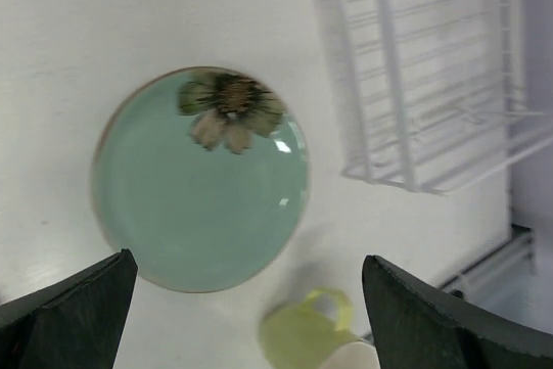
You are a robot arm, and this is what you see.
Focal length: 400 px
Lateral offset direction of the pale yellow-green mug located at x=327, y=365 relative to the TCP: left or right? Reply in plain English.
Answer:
Looks like right.
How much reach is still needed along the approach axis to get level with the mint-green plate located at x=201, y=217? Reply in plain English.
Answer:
Roughly 15.4 cm.
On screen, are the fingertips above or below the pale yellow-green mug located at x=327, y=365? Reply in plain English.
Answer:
The fingertips appear above the pale yellow-green mug located at x=327, y=365 in the camera image.
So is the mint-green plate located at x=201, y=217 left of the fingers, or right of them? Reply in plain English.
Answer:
Left, judging by the image.
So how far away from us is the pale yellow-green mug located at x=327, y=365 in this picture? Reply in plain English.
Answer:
The depth is 33.8 cm.
